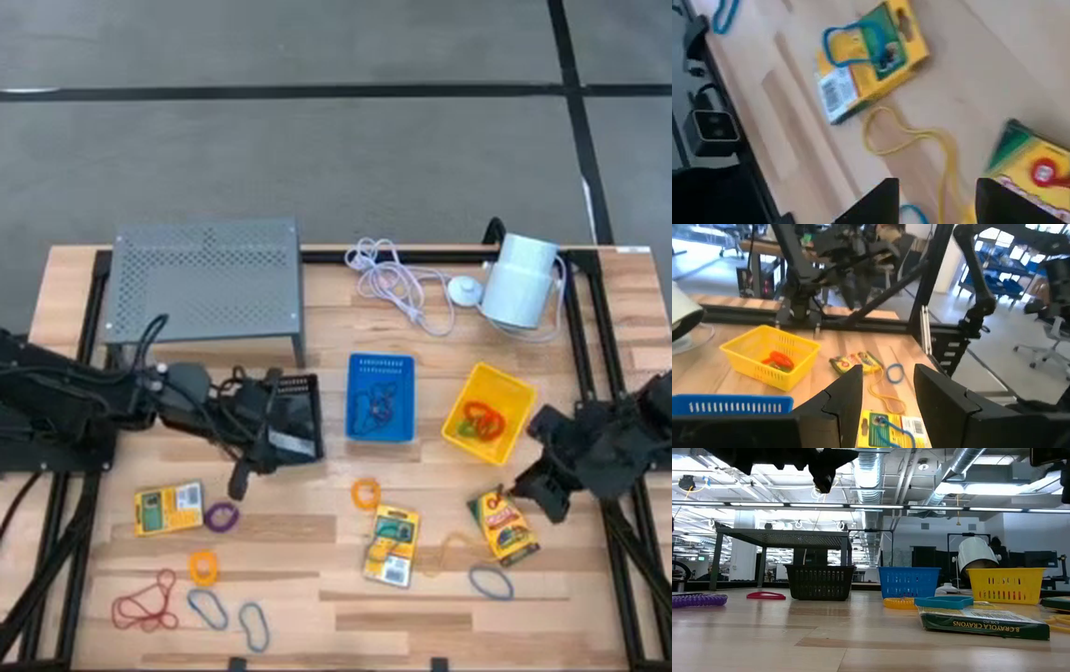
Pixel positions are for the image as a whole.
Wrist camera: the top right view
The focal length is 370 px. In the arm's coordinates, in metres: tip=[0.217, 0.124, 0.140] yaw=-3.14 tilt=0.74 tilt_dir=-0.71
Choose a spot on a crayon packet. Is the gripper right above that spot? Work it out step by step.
Crayon packet: pixel (1015, 169)
Where the gripper would land: (1047, 179)
Gap right in the picture: about -0.020 m
Gap up in the picture: about 0.006 m
Picture right, in the arm's axes = (cos(yaw), sin(yaw)) = (cos(-3.14), sin(-3.14)) = (-1.000, -0.002)
Picture up, in the arm's axes = (-sin(yaw), cos(yaw)) = (0.002, -1.000)
Move = gap right * picture right + gap up * picture up = -0.020 * (-1.000, -0.002) + 0.006 * (0.002, -1.000) = (0.020, -0.006) m
New position = tip + move = (0.217, 0.124) + (0.020, -0.006) = (0.237, 0.118) m
Length of the move = sqrt(0.020^2 + (-0.006)^2) = 0.021 m
Lined up (within 0.02 m)? 0.021 >= 0.02, so no
